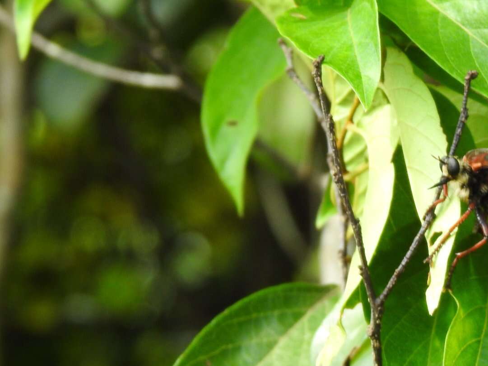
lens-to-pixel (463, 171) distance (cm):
23.5
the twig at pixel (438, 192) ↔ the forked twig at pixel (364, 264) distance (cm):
2.3
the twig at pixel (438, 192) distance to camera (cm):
23.2
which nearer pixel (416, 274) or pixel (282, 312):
pixel (416, 274)
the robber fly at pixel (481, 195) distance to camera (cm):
24.1
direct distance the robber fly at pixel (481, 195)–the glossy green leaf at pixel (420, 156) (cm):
1.8
